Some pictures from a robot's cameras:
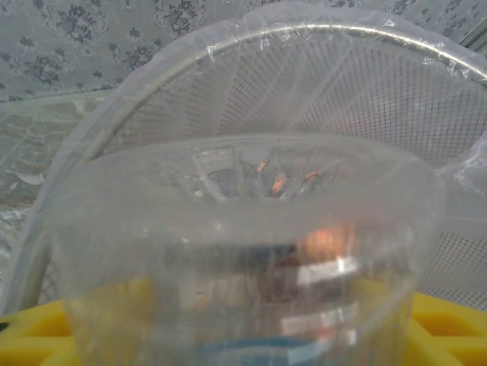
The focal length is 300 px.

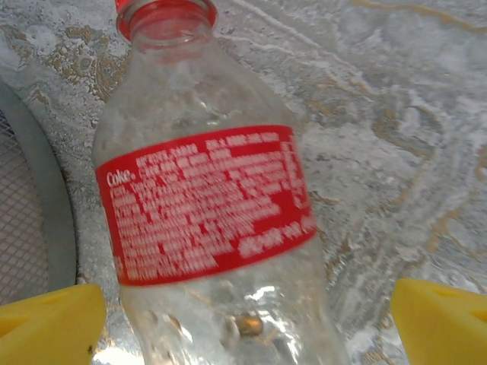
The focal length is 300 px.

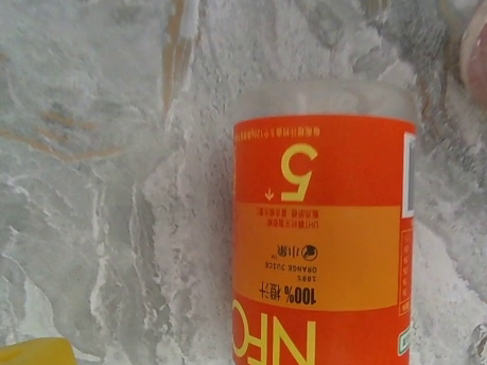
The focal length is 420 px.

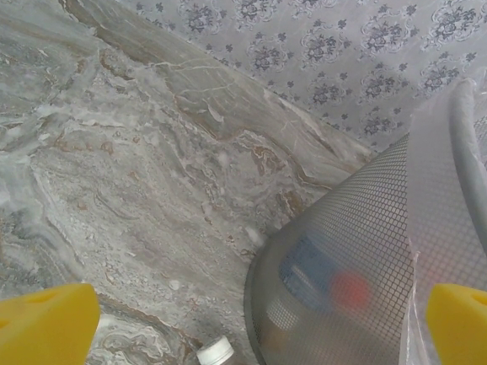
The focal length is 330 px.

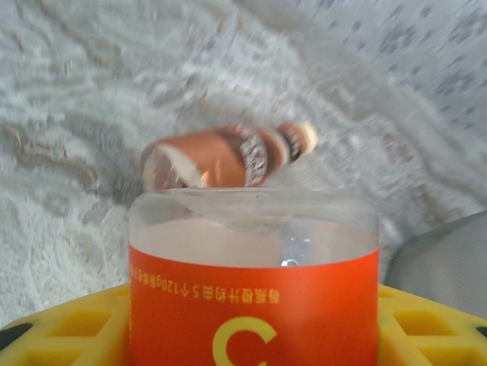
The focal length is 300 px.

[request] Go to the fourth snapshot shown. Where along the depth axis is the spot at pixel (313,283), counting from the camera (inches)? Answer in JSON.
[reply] {"result_in": 10.6}
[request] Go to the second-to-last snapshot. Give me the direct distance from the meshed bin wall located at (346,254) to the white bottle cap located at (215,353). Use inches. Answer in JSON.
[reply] {"result_in": 5.7}
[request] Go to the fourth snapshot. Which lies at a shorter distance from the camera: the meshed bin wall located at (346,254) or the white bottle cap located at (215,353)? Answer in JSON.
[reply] {"result": "meshed bin wall"}
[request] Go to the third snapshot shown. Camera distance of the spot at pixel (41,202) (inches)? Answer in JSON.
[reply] {"result_in": 6.0}
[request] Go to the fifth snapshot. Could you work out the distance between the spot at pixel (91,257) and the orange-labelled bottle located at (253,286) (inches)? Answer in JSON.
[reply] {"result_in": 7.4}
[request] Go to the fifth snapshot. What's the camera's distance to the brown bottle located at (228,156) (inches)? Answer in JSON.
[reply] {"result_in": 8.0}
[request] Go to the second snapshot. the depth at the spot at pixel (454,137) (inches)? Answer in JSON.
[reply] {"result_in": 4.4}
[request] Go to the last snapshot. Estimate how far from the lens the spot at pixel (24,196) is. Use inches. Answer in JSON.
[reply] {"result_in": 7.8}
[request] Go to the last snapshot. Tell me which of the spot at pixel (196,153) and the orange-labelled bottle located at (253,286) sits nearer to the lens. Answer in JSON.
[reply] {"result": "orange-labelled bottle located at (253,286)"}
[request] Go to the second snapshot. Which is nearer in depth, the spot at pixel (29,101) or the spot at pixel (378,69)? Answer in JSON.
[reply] {"result": "spot at pixel (378,69)"}
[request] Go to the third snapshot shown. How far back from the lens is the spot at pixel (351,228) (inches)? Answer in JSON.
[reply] {"result_in": 4.3}
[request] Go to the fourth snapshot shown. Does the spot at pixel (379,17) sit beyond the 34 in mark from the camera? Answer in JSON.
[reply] {"result": false}
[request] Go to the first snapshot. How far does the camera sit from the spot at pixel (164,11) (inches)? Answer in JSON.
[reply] {"result_in": 13.6}
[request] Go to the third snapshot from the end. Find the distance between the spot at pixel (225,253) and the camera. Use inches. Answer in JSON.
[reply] {"result_in": 6.4}
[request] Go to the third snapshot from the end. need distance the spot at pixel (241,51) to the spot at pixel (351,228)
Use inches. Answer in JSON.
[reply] {"result_in": 3.7}
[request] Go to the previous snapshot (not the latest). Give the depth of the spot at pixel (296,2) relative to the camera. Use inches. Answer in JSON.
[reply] {"result_in": 17.2}
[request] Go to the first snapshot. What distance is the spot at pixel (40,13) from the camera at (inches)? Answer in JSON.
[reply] {"result_in": 12.0}
